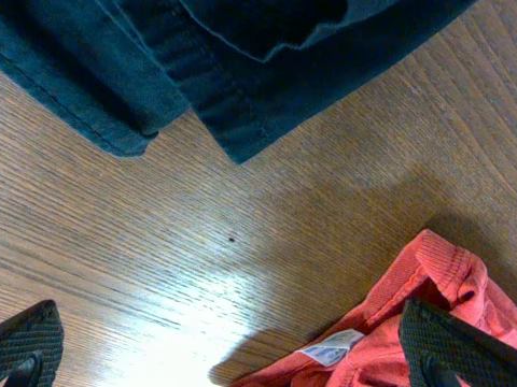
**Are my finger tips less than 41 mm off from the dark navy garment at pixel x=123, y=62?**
No

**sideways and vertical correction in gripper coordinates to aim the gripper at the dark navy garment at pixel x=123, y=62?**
Left 28 mm; up 63 mm

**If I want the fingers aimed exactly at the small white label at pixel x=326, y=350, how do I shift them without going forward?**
Right 55 mm; down 100 mm

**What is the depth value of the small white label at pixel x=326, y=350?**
Roughly 204 mm

